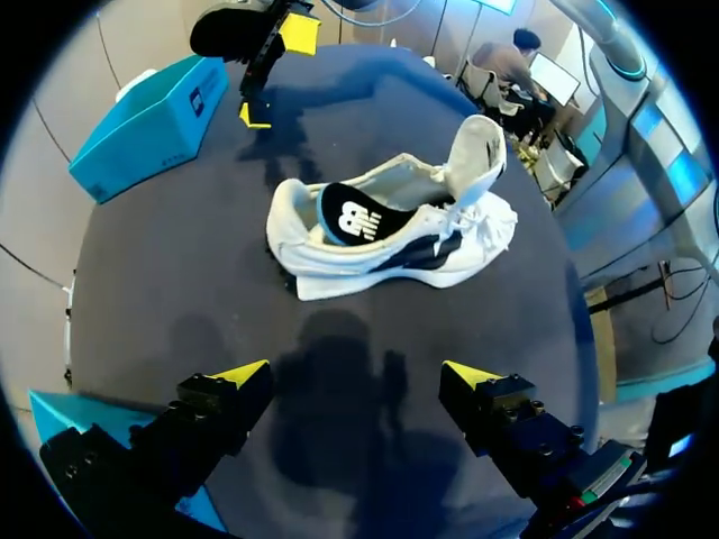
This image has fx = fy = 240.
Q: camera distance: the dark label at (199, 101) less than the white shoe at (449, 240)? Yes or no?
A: no
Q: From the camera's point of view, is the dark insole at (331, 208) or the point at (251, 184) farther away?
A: point at (251, 184)
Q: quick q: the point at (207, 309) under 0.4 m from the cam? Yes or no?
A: yes
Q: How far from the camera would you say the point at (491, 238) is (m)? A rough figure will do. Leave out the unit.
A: 0.23
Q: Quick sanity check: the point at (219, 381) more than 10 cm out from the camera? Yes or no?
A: no
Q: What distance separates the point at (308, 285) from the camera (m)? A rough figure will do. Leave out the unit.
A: 0.23
